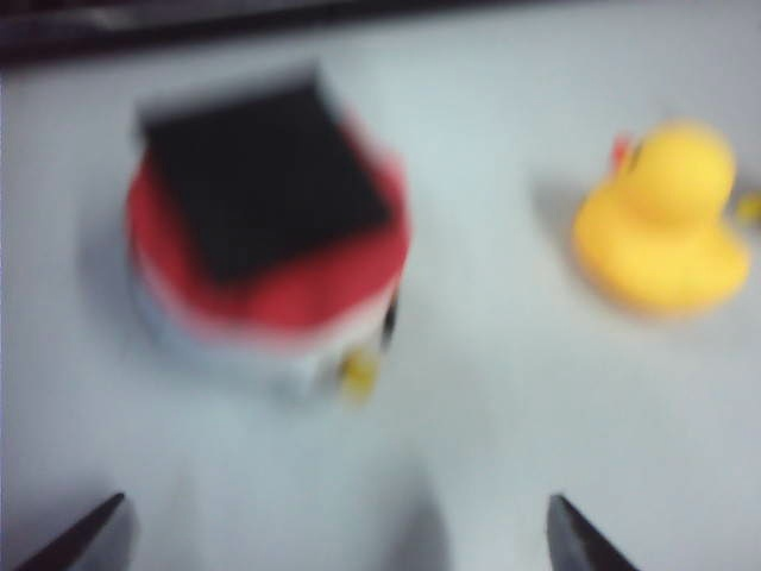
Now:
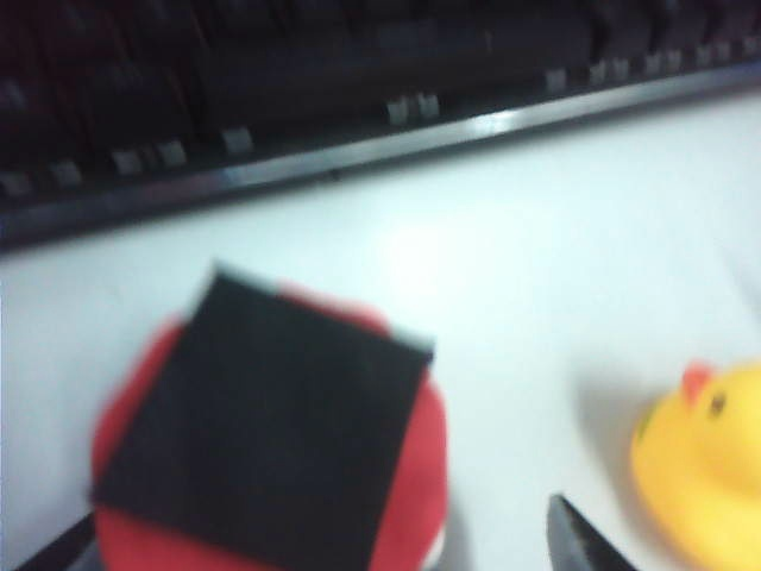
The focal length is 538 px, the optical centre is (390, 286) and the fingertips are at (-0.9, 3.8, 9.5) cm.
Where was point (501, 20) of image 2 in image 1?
out of view
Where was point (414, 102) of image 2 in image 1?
out of view
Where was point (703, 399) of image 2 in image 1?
[626, 158]
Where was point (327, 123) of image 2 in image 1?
out of view
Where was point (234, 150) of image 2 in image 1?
out of view
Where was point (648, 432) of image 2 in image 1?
[587, 203]
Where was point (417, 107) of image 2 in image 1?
out of view
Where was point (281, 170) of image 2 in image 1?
out of view
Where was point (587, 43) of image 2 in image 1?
out of view
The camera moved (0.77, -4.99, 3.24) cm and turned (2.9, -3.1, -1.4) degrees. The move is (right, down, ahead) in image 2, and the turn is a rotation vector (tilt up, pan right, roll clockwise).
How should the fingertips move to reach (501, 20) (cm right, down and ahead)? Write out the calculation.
Match in image 1: out of view, so can't triangulate
Depth ~ 14.8 cm
Right of the camera = (x - centre x) * depth / focal length = (501 - 390) * 14.8 / 538 = 3.1 cm
Down from the camera = (y - centre y) * depth / focal length = (20 - 286) * 14.8 / 538 = -7.3 cm
From the fingertips = (right, down, depth) - fingertips = (3.1, -7.3, 14.8) - (-0.9, 3.8, 9.5) = (4.0, -11.1, 5.3) cm
Is that point where the fingertips would close? no
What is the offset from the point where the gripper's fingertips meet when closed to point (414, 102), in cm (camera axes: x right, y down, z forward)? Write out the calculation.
Match in image 1: out of view, so can't triangulate
Depth ~ 14.5 cm
Right of the camera = (x - centre x) * depth / focal length = (414 - 390) * 14.5 / 538 = 0.6 cm
Down from the camera = (y - centre y) * depth / focal length = (102 - 286) * 14.5 / 538 = -5.0 cm
From the fingertips = (right, down, depth) - fingertips = (0.6, -5.0, 14.5) - (-0.9, 3.8, 9.5) = (1.5, -8.8, 5.0) cm
Is that point where the fingertips would close? no
